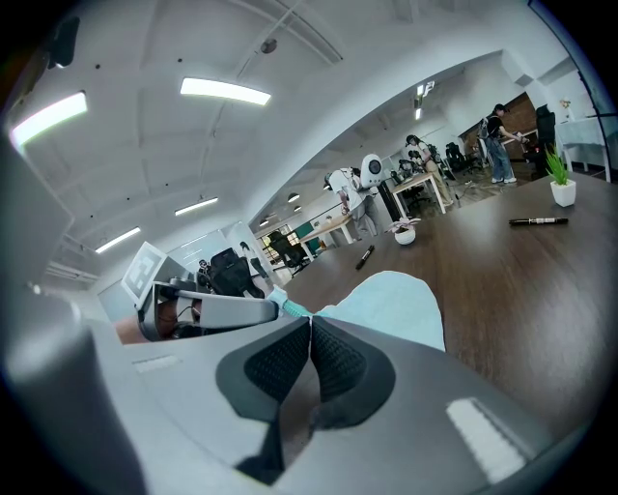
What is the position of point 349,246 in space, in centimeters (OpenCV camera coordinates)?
(18.5, 0.5, 71.7)

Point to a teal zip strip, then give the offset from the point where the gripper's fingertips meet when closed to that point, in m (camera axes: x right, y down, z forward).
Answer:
[293, 310], offset (-0.013, 0.015, 0.037)

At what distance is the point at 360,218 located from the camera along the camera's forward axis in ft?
6.456

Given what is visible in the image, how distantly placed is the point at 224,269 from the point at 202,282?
5.011 feet

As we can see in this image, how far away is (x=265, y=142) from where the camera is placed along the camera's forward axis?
3.072 meters

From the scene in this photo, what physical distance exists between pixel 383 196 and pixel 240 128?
10.696ft

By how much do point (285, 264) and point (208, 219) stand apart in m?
3.302

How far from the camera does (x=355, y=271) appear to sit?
0.435m

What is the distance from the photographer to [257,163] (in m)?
3.535

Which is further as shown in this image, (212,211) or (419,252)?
(212,211)

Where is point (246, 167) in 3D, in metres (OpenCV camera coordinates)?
(-1.926, -2.282, 3.806)

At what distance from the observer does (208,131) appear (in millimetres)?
2045

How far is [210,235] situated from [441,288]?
5430mm

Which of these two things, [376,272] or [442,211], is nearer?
[376,272]

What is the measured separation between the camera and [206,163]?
2830 mm

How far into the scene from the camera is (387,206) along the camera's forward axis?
2.337 m

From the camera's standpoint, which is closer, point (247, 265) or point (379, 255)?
point (379, 255)

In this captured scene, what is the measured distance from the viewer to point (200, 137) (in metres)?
2.076
